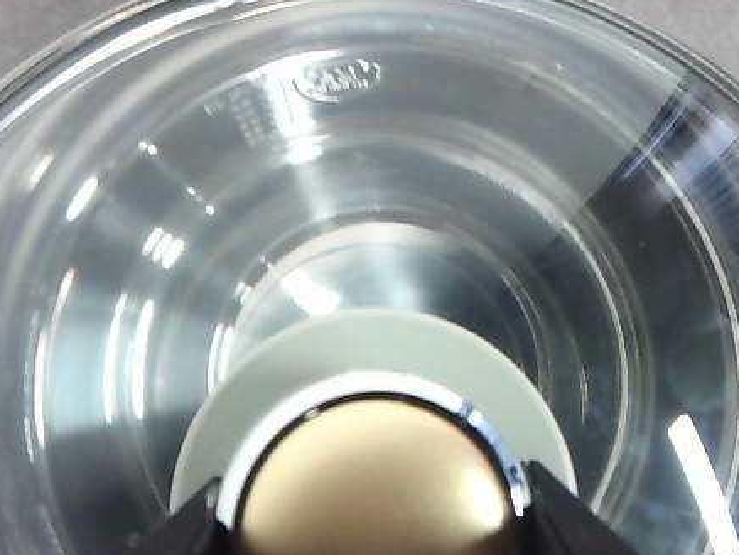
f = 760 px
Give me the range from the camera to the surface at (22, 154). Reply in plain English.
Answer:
The surface at (22, 154) has a depth from the camera of 177 mm.
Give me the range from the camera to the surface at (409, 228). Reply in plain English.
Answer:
The surface at (409, 228) has a depth from the camera of 304 mm.
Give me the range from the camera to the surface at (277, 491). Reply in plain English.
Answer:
The surface at (277, 491) has a depth from the camera of 102 mm.
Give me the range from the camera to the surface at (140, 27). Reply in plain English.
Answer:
The surface at (140, 27) has a depth from the camera of 167 mm.
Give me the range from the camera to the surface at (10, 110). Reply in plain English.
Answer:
The surface at (10, 110) has a depth from the camera of 165 mm.
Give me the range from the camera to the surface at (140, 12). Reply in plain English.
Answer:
The surface at (140, 12) has a depth from the camera of 164 mm.
